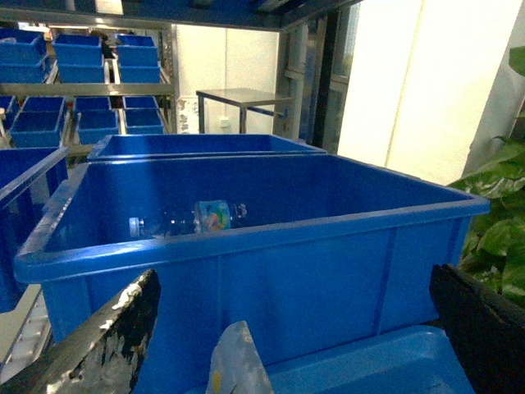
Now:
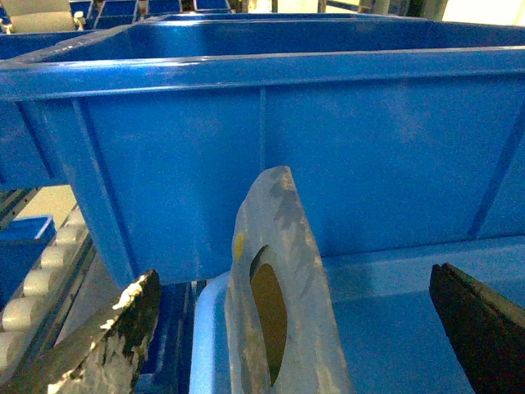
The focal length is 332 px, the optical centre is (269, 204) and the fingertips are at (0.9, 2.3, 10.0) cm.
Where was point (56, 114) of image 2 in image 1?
[61, 285]
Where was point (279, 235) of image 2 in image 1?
[247, 377]
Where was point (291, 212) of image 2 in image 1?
[252, 359]
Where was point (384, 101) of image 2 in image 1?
[303, 253]
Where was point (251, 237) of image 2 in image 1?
[226, 376]
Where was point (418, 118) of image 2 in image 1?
[326, 261]
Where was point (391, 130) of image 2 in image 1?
[309, 271]
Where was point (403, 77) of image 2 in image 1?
[312, 239]
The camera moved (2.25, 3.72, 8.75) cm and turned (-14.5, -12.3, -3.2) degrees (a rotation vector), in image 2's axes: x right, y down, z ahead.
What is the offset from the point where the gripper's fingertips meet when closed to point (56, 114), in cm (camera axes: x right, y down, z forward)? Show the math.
In image 1: (61, 285)
Lens distortion: small
With the camera's turn undone = (61, 285) rotated by (14.5, 12.3, 3.2) degrees = (152, 187)
Shift in x = 152 - 56 = 96 px
Pixels from centre = 152 - 269 = -117 px
Depth = (focal length * move right - pixels from centre * move ahead) / shift = (332 * 2.25 - (-117) * 8.75) / 96 = (747 - (-1023.75)) / 96 = 1770.75 / 96 = 18.4 cm
Right of the camera = (x - centre x) * depth / focal length = (56 - 269) * 18.4 / 332 = -11.8 cm
Down from the camera = (y - centre y) * depth / focal length = (114 - 204) * 18.4 / 332 = -5.0 cm
From the fingertips = (right, down, depth) - fingertips = (-11.8, -5.0, 18.4) - (0.9, 2.3, 10.0) = (-12.7, -7.3, 8.4) cm
Between the fingers? no
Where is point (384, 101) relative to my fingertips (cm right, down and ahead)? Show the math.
In image 1: (303, 253)
Lens distortion: small
With the camera's turn undone = (303, 253) rotated by (14.5, 12.3, 3.2) degrees = (377, 172)
Shift in y = 172 - 101 = 71 px
Pixels from centre = 172 - 204 = -32 px
Depth = (focal length * move down - pixels from centre * move ahead) / shift = (332 * 3.72 - (-32) * 8.75) / 71 = (1235.04 - (-280)) / 71 = 1515.04 / 71 = 21.3 cm
Right of the camera = (x - centre x) * depth / focal length = (384 - 269) * 21.3 / 332 = 7.4 cm
Down from the camera = (y - centre y) * depth / focal length = (101 - 204) * 21.3 / 332 = -6.6 cm
From the fingertips = (right, down, depth) - fingertips = (7.4, -6.6, 21.3) - (0.9, 2.3, 10.0) = (6.5, -8.9, 11.3) cm
Between the fingers? no
